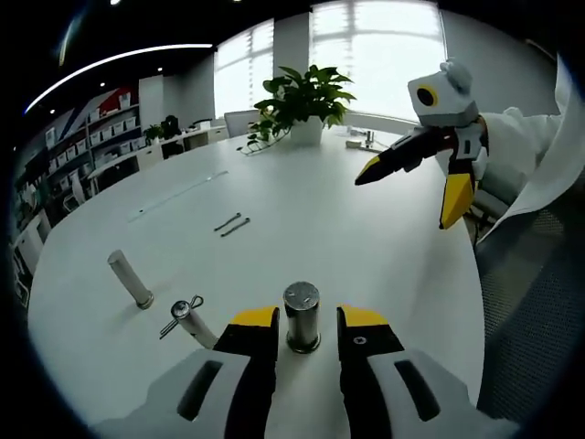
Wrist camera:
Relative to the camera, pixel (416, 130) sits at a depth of 20.6 cm.
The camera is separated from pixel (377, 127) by 197.7 cm.
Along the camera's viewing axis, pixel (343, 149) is 71.8 cm out.
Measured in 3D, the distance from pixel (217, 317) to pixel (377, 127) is 239.3 cm.
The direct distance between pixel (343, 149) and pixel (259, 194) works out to 49.5 cm.
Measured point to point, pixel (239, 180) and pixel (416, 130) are 37.1 cm apart.
